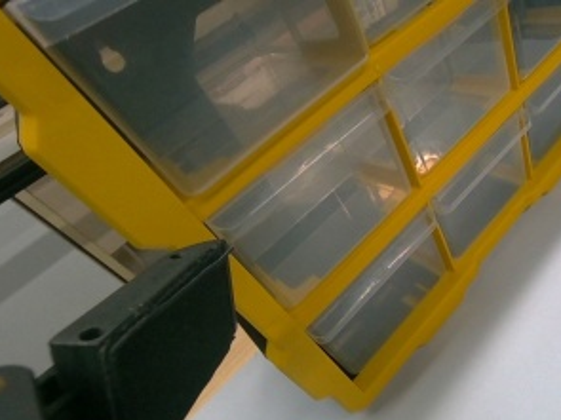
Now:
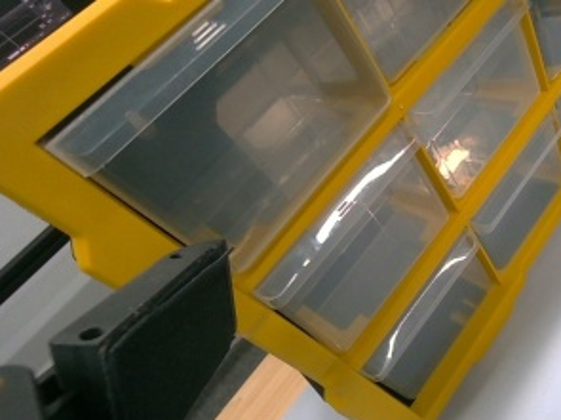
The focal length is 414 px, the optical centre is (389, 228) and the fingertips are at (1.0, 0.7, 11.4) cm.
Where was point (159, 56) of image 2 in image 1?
out of view
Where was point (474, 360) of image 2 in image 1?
[419, 343]
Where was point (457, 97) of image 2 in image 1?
[431, 76]
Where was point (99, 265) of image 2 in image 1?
[46, 150]
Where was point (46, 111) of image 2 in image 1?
out of view
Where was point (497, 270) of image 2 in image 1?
[452, 257]
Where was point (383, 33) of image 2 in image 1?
[371, 13]
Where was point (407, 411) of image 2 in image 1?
[349, 382]
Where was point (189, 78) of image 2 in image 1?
out of view
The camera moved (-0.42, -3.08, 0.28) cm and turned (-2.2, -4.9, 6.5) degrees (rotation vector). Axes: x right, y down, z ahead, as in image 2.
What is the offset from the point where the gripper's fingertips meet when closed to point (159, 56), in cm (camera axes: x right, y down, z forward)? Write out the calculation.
In image 1: out of view, so can't triangulate
Estimated depth ≈ 13.0 cm
Right of the camera = (x − centre x) × depth / focal length = (159 − 389) × 13.0 / 414 = -7.2 cm
Down from the camera = (y − centre y) × depth / focal length = (56 − 228) × 13.0 / 414 = -5.4 cm
From the fingertips = (right, down, depth) − fingertips = (-7.2, -5.4, 13.0) − (1.0, 0.7, 11.4) = (-8.2, -6.1, 1.6) cm
If I closed now, would that point be between the fingertips? no
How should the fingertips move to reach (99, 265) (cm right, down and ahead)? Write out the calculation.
In image 1: (46, 150)
Lens distortion: small
With the camera's turn undone = (46, 150) rotated by (2.2, 4.9, -6.5) degrees = (93, 174)
Parallax in y = 174 − 265 = -91 px
Pixels from centre = 174 − 228 = -54 px
Depth = (focal length × move down − pixels from centre × move ahead) / parallax = (414 × (-3.08) − (-54) × 0.28) / (-91) = (-1275.12 − (-15.12)) / (-91) = -1260 / (-91) = 13.8 cm
Right of the camera = (x − centre x) × depth / focal length = (99 − 389) × 13.8 / 414 = -9.7 cm
Down from the camera = (y − centre y) × depth / focal length = (265 − 228) × 13.8 / 414 = 1.2 cm
From the fingertips = (right, down, depth) − fingertips = (-9.7, 1.2, 13.8) − (1.0, 0.7, 11.4) = (-10.7, 0.5, 2.4) cm
If I closed now, would that point be between the fingertips? no
